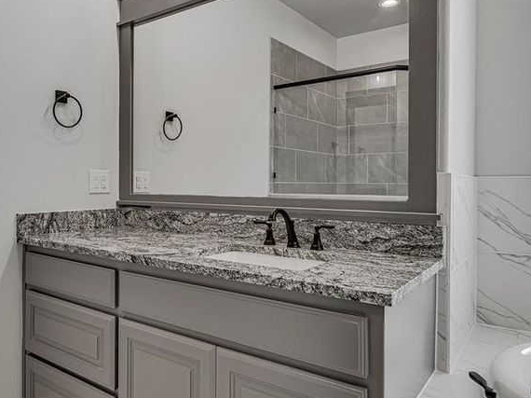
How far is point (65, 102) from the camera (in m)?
2.03
